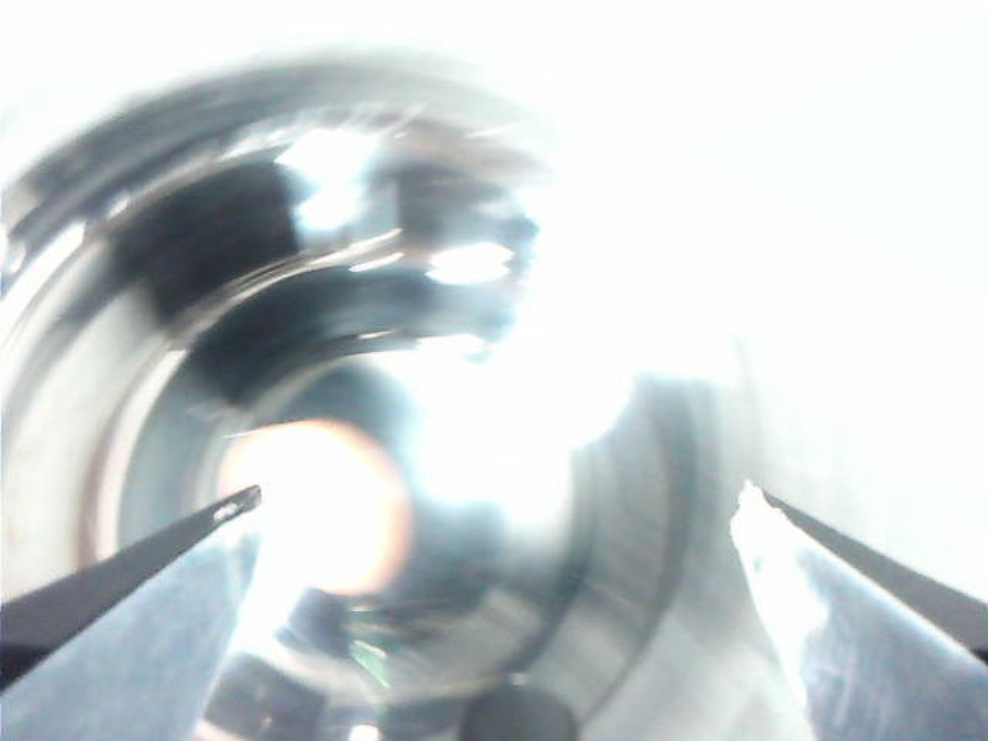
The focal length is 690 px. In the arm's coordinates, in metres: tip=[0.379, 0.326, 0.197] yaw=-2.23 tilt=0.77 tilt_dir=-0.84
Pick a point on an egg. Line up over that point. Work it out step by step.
Egg: pixel (317, 507)
Where the gripper would land: (430, 578)
Error right in the picture ≈ -0.047 m
Error up in the picture ≈ 0.026 m
Picture right, in the arm's axes = (cos(yaw), sin(yaw)) = (cos(-2.23), sin(-2.23)) = (-0.612, -0.790)
Picture up, in the arm's axes = (-sin(yaw), cos(yaw)) = (0.790, -0.612)
Move = error right × picture right + error up × picture up = -0.047 × (-0.612, -0.790) + 0.026 × (0.790, -0.612) = (0.049, 0.021) m
New position = tip + move = (0.379, 0.326) + (0.049, 0.021) = (0.428, 0.347) m
Distance to move = √(0.049² + 0.021²) = 0.053 m
Lined up already (within 0.02 m)? 0.053 ≥ 0.02, so no
